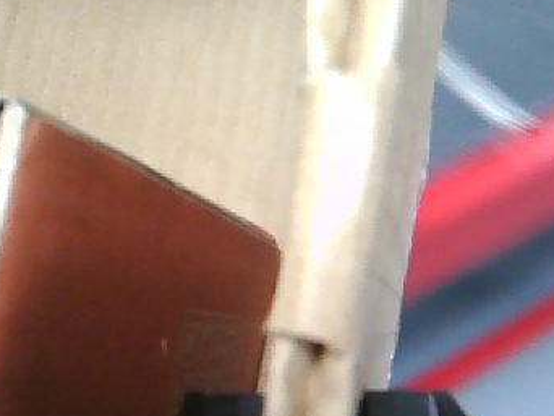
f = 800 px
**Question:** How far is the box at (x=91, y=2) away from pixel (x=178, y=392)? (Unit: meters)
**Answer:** 0.185

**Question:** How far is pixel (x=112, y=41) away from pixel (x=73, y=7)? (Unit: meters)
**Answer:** 0.020

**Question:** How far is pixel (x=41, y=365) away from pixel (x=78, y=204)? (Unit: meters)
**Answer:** 0.022

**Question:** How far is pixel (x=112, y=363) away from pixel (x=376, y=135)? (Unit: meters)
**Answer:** 0.054

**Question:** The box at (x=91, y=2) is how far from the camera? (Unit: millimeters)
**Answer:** 288

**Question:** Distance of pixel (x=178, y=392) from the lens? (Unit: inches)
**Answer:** 5.7

